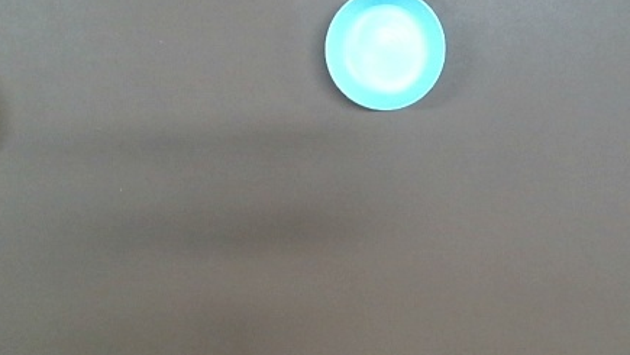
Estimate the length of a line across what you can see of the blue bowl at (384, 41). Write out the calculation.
Real size ≈ 12.3 cm
Edge pixels: (326, 49), (445, 49)
Size in the image = 445 − 326 = 119 px
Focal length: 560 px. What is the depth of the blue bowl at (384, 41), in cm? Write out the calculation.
Depth = focal length × real size ÷ size in the image = 560 × 12.3 ÷ 119 = 57.9 cm
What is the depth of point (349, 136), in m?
0.622
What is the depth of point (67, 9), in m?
0.605
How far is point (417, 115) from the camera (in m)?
0.613
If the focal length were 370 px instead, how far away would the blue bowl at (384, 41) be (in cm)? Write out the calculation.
Depth = focal length × real size ÷ size in the image = 370 × 12.3 ÷ 119 = 38.2 cm
